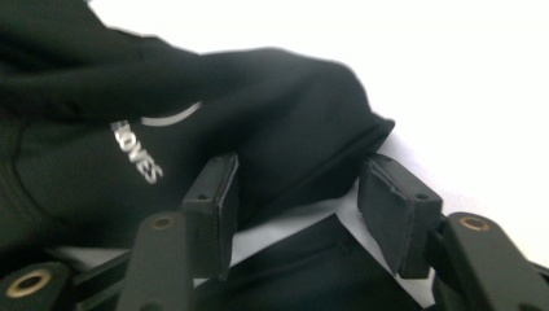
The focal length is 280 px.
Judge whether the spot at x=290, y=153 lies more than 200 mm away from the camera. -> No.
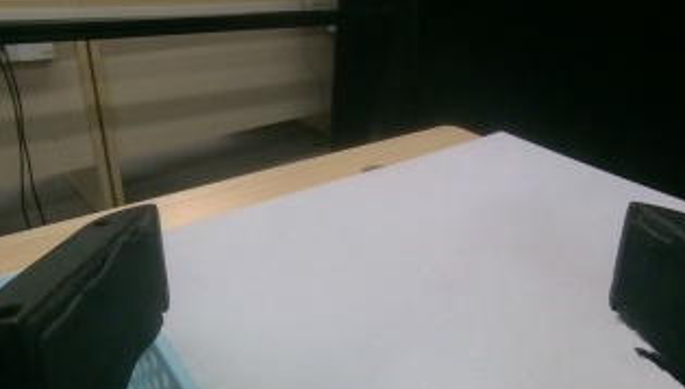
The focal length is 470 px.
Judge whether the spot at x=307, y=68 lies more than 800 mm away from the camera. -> Yes.
